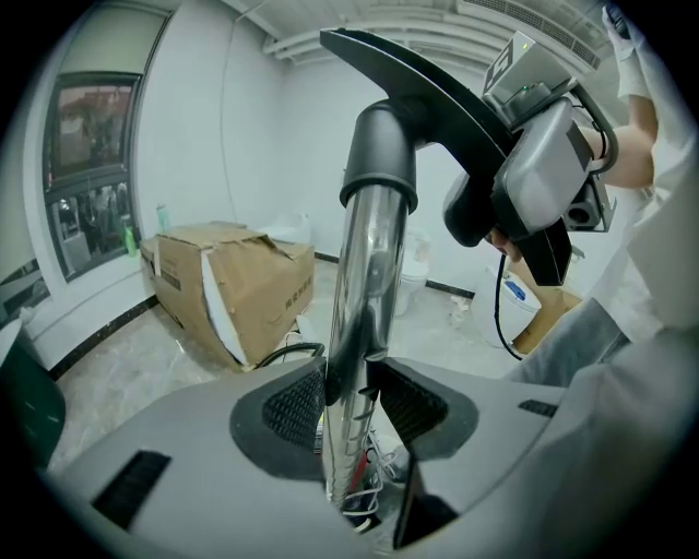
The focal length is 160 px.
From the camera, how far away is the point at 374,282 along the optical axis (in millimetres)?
89

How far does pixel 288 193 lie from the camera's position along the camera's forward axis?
1.76m

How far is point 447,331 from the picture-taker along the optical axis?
1.23 meters

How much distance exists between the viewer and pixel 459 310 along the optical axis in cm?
151.1

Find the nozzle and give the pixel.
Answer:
[421,78]

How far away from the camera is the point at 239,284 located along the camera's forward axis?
547 millimetres

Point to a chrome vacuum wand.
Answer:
[355,294]

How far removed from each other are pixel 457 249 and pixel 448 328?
869mm

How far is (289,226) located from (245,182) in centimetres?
69.9

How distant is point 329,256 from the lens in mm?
2009

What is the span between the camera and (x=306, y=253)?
1.05 m

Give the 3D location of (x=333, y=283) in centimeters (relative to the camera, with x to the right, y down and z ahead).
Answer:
(-18.5, 6.4, 162.5)

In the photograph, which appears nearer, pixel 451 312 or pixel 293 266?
pixel 293 266

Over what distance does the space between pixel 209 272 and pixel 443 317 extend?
1671 millimetres

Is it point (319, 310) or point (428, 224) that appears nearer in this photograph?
point (319, 310)

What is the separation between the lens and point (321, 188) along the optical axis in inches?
65.92

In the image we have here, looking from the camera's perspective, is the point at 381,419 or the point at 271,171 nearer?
the point at 381,419

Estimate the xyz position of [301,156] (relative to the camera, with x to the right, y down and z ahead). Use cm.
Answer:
(-56.0, -134.3, 155.7)

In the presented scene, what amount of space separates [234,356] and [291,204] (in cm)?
173.6

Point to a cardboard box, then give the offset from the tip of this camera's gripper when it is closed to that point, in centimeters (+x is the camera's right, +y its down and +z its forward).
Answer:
(224, 285), offset (-45.0, -2.3, 37.7)
